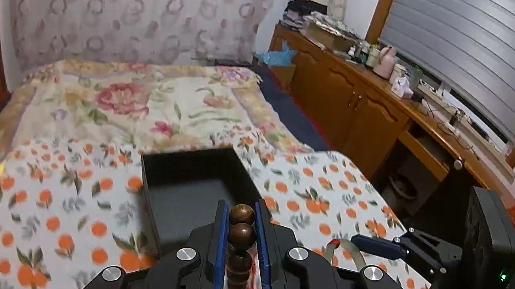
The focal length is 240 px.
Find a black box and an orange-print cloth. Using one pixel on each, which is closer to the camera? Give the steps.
Black box: pixel (184, 183), depth ≈ 34.0 cm
Orange-print cloth: pixel (65, 212), depth ≈ 24.5 cm
Comparison: 24.5 < 34.0
Answer: orange-print cloth
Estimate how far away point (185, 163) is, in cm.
32.4
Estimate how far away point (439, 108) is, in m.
1.22
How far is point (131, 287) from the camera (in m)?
0.06
